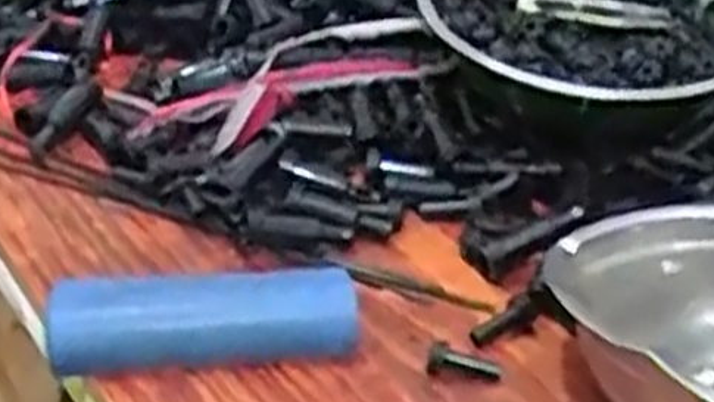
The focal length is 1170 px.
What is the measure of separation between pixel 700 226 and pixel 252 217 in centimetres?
24.9

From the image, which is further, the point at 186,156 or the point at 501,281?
the point at 186,156

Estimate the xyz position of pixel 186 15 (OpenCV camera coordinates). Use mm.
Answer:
(-136, -148, 918)

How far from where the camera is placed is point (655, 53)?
0.809 metres

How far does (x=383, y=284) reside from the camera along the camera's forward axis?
66.3 centimetres

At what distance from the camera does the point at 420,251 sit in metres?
0.709

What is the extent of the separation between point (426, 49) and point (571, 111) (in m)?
0.122

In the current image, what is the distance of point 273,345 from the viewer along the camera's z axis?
0.627 m

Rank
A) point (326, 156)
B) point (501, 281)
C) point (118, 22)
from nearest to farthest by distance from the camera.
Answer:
point (501, 281), point (326, 156), point (118, 22)

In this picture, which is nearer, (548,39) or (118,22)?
(548,39)

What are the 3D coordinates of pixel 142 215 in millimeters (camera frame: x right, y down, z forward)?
(-135, 9, 727)

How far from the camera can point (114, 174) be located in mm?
744

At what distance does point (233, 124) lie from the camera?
2.503 feet

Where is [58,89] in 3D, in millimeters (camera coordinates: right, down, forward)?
(-212, -79, 814)

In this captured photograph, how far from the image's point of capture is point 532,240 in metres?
0.682

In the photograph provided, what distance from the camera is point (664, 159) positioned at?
2.402ft

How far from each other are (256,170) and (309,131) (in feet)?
0.181

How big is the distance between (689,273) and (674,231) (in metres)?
0.024

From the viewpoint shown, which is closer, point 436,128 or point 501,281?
point 501,281

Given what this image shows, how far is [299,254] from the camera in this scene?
2.299ft

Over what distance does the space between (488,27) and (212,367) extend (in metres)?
0.320

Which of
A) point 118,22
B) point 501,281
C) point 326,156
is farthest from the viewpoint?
point 118,22

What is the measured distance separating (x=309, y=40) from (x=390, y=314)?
26.2 cm
